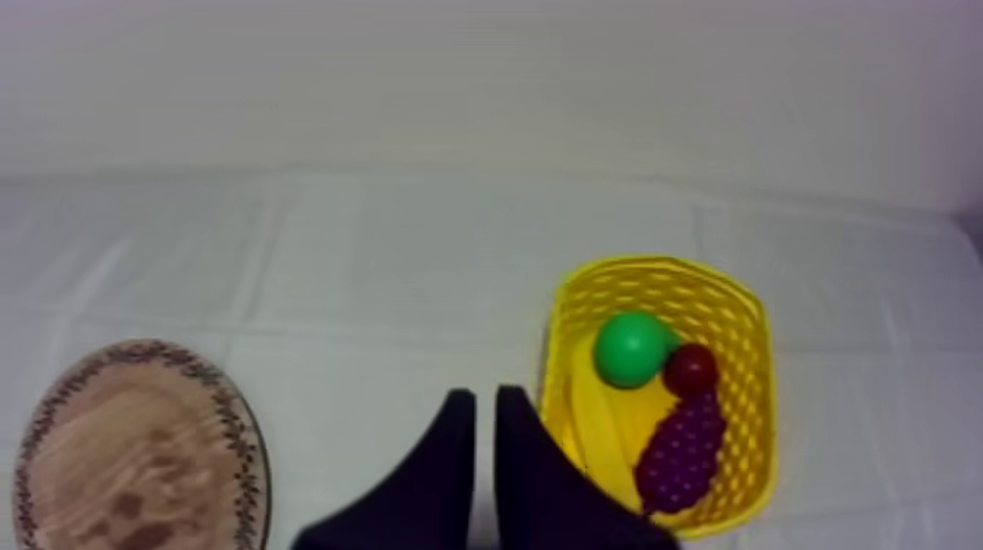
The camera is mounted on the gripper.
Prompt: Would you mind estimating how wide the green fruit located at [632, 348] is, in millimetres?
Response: 62 mm wide.

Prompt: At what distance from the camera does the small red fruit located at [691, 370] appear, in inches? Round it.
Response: Maybe 18 in.

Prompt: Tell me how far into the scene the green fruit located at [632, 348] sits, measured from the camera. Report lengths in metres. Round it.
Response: Roughly 0.45 m.

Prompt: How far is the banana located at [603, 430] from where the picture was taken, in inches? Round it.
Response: Approximately 18 in.

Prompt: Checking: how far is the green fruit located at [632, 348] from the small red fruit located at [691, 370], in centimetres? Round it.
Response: 6 cm

